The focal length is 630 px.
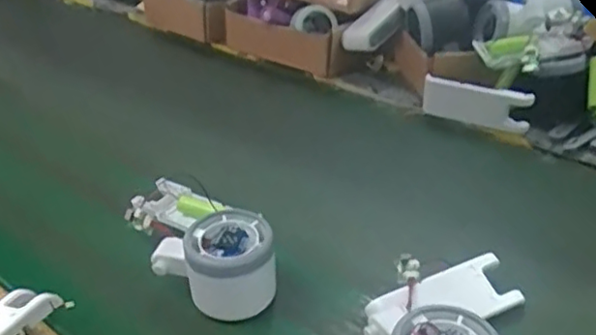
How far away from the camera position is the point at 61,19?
96.7 centimetres

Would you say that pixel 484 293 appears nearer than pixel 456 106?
Yes

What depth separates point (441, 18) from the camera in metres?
0.653

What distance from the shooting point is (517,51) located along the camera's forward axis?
0.594 metres

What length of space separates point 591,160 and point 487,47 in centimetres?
14.1

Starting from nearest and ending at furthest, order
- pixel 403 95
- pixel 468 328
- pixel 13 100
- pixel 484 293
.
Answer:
pixel 468 328 → pixel 484 293 → pixel 403 95 → pixel 13 100

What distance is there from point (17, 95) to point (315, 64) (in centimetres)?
42.3

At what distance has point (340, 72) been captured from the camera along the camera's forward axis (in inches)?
27.94

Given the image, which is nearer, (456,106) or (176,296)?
(176,296)

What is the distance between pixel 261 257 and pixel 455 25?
378 millimetres

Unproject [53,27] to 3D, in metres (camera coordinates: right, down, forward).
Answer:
(-0.363, -0.208, 0.933)

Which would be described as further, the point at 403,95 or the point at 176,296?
the point at 403,95

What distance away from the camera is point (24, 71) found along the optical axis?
0.854 m

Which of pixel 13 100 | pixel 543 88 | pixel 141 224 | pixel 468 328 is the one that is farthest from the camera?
pixel 13 100

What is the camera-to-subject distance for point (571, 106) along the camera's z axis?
1.947 feet

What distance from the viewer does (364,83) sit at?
0.698m

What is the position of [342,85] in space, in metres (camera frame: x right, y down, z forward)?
(0.049, -0.091, 0.701)

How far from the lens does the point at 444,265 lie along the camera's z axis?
1.380 feet

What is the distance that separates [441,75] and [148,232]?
1.088 feet

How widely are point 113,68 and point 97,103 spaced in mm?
57

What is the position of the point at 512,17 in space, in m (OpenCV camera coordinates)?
(0.211, -0.147, 0.619)

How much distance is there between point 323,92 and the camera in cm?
70.0

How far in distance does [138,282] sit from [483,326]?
0.227 metres
